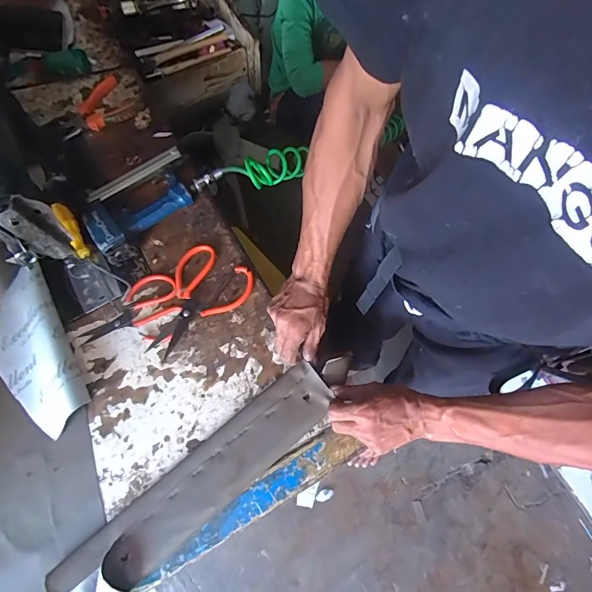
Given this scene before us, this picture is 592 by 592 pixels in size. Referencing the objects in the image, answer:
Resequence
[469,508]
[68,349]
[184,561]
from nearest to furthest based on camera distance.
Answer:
[184,561] < [68,349] < [469,508]

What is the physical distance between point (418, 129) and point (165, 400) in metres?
0.503

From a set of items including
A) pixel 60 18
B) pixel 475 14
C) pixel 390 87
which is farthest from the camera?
pixel 60 18

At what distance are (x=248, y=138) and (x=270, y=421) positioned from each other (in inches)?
48.27

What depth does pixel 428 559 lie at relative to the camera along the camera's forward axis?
1.138 metres

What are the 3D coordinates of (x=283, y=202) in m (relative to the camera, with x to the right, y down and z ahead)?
(-0.044, -0.336, 1.431)

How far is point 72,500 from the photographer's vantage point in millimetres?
566

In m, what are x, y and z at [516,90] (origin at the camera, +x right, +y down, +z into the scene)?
(0.115, -0.108, 0.208)

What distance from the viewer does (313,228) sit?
1.693 feet

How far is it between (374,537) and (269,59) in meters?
1.591

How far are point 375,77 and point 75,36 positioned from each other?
716 mm

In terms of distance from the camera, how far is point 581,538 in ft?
3.827

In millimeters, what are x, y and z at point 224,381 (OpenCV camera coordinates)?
(-110, 131, 608)

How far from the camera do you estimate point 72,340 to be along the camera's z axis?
2.045 ft

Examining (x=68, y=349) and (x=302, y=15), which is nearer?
(x=68, y=349)

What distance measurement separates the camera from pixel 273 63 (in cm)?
135.8

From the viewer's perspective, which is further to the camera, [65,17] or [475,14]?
[65,17]

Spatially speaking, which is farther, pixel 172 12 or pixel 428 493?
pixel 428 493

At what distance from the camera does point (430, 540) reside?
1.142m

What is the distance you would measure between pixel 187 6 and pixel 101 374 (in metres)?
0.849

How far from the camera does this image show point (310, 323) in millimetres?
549

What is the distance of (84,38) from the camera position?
77.8cm

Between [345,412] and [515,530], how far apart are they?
1.036 m
